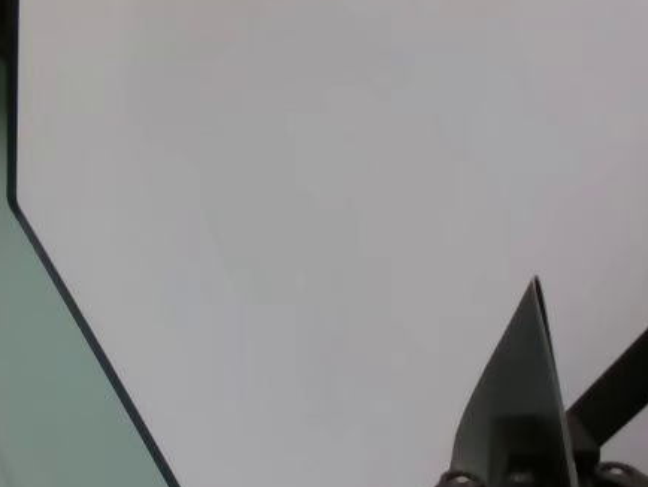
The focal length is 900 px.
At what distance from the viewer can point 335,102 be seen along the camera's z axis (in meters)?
0.37

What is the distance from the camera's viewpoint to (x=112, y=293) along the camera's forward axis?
61.9cm

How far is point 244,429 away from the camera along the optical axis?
503 millimetres

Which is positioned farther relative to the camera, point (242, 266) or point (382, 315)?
point (242, 266)

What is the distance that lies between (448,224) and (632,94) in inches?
3.51

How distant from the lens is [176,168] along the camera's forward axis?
496mm

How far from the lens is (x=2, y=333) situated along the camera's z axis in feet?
4.86

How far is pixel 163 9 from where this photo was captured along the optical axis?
18.42 inches

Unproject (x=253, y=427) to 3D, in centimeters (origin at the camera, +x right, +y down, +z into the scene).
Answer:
(-3.9, 10.2, 49.4)

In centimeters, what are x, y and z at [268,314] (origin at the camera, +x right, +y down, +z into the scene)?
(-2.8, 3.6, 45.1)

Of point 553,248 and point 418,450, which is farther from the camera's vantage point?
point 418,450

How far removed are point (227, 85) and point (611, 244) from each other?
0.22m

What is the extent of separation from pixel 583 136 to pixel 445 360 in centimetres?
11.1

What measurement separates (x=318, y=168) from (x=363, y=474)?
14.3 centimetres

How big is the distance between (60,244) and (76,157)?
0.10 metres

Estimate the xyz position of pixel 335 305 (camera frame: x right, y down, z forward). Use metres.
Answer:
(0.005, 0.028, 0.402)

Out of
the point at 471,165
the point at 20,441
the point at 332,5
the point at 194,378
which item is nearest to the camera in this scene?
the point at 471,165

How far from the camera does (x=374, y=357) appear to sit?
0.39 meters

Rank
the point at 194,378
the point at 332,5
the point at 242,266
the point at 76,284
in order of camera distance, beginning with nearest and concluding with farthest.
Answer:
the point at 332,5 < the point at 242,266 < the point at 194,378 < the point at 76,284

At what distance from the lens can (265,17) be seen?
0.40 metres

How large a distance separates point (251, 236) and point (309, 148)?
0.245 feet

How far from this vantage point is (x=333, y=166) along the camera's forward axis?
379 millimetres

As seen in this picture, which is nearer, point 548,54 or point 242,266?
point 548,54
